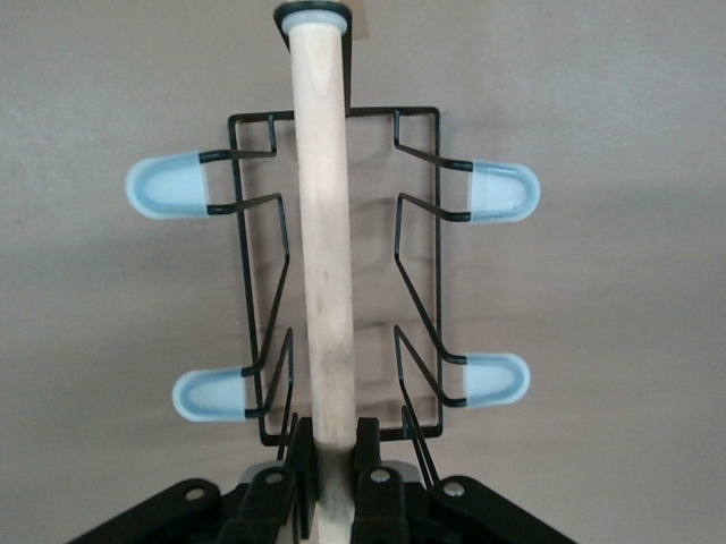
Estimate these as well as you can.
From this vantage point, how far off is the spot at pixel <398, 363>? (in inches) 12.5 inches, roughly.
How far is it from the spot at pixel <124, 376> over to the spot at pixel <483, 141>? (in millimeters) About 298 millimeters, straight-line.
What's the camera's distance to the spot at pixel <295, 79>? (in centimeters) Maybe 11.6 centimeters.
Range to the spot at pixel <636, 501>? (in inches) The depth is 13.8 inches.
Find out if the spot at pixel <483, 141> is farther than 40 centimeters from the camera no
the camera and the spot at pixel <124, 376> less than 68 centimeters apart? yes
